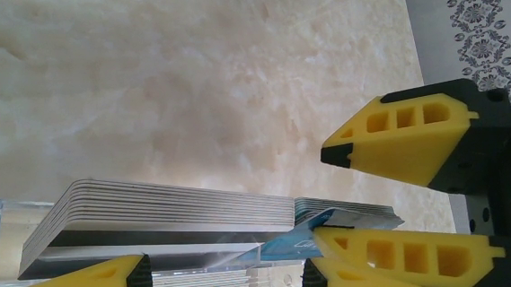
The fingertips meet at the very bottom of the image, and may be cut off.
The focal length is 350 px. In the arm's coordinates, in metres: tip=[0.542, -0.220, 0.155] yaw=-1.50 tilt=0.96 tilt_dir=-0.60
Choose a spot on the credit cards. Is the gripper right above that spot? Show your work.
Credit cards: at (160, 213)
Going straight down, the gripper lands at: (163, 264)
Error right in the picture ~ -0.012 m
Error up in the picture ~ 0.016 m
Picture right, in the arm's axes = (cos(yaw), sin(yaw)) = (cos(-1.50), sin(-1.50)) = (0.071, -0.997)
Picture up, in the arm's axes = (-sin(yaw), cos(yaw)) = (0.997, 0.071)
Move = error right * picture right + error up * picture up = -0.012 * (0.071, -0.997) + 0.016 * (0.997, 0.071) = (0.015, 0.013) m
Goal = tip + move = (0.542, -0.220) + (0.015, 0.013) = (0.557, -0.207) m
Length of the move = sqrt(0.015**2 + 0.013**2) = 0.01985 m
Lined up (within 0.02 m)? 0.01985 < 0.02, so yes
